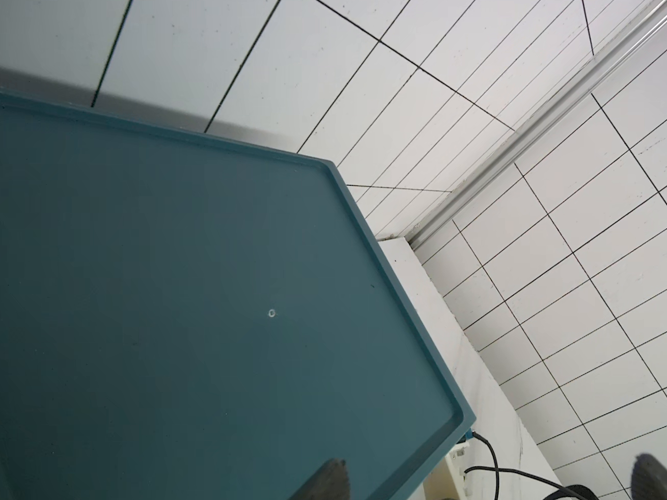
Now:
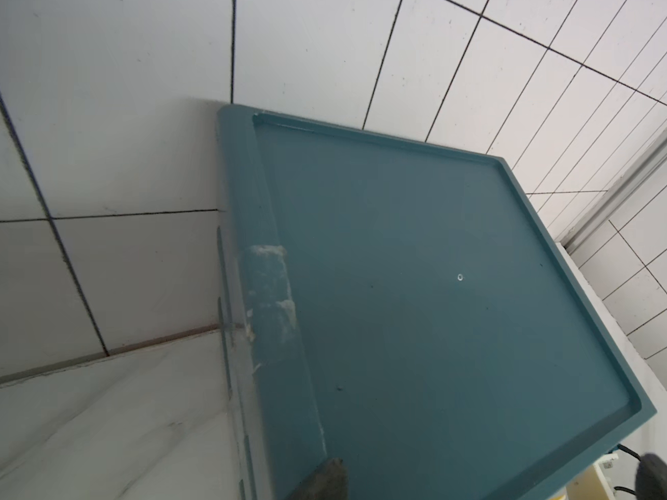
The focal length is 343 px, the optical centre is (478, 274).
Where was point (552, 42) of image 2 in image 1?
[384, 36]
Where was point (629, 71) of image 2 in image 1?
[466, 84]
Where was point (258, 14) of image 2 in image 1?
out of view
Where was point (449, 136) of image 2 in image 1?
[253, 112]
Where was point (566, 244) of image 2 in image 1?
[411, 239]
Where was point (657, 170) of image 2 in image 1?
[495, 180]
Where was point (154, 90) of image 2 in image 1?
out of view
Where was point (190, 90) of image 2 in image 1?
out of view
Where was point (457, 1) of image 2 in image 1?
out of view
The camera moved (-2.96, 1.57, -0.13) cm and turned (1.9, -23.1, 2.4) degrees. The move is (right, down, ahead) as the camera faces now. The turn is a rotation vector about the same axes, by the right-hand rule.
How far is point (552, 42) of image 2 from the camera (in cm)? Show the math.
Match in image 1: (384, 36)
Lens distortion: small, but non-square pixels can throw off triangulation
Depth by eye ≈ 28.1 cm
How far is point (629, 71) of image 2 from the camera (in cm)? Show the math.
Match in image 1: (466, 84)
Lens distortion: small, but non-square pixels can throw off triangulation
Depth by eye ≈ 37.1 cm
